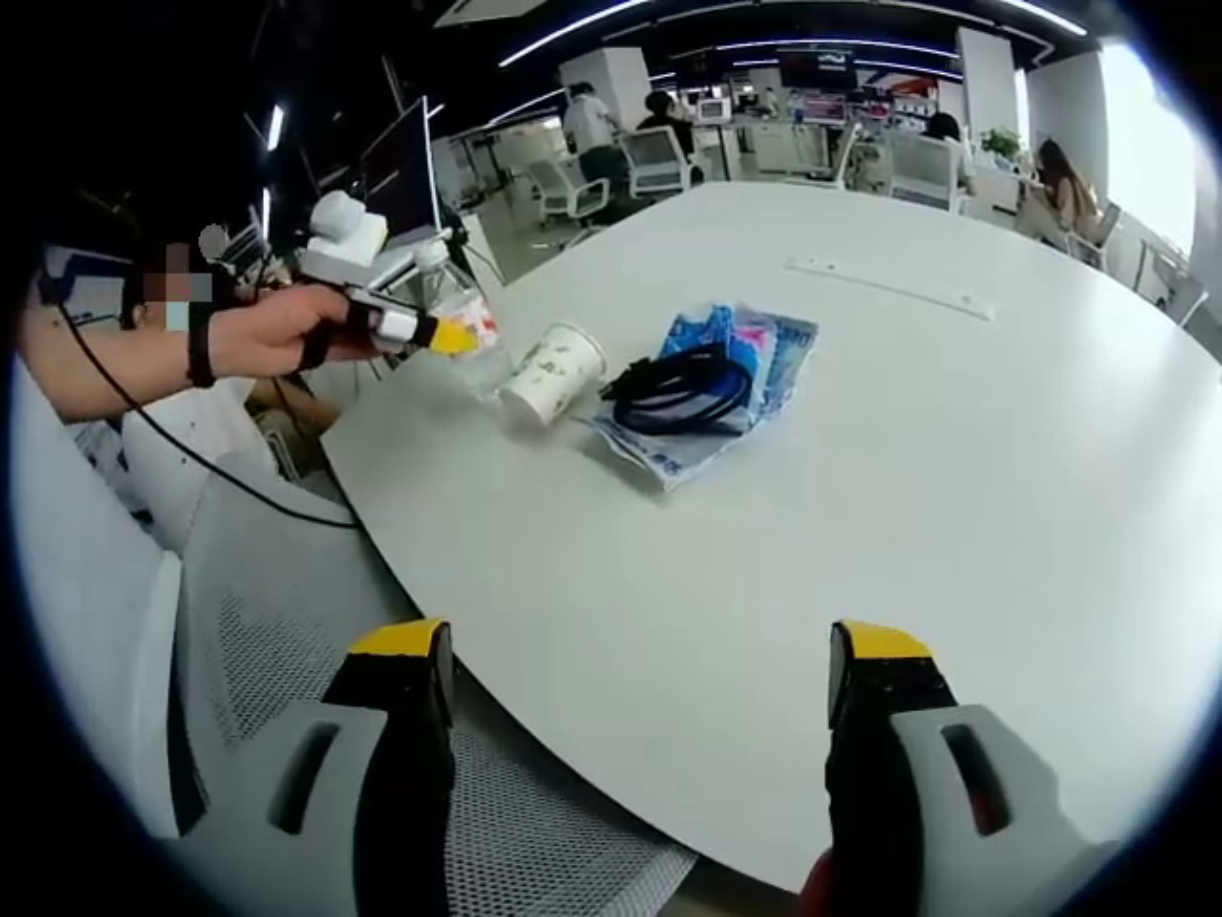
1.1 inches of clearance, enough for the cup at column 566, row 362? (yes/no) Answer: No
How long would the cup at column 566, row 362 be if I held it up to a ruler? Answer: 3.5 inches
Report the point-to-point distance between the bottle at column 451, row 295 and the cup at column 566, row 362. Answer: 5.0 inches
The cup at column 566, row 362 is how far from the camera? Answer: 13.2 inches
